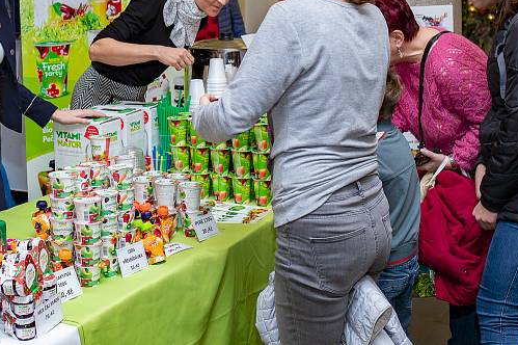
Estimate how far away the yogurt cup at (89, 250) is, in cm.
211.3
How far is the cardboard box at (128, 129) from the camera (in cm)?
286.7
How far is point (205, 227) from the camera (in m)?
2.521
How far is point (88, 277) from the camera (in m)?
2.111
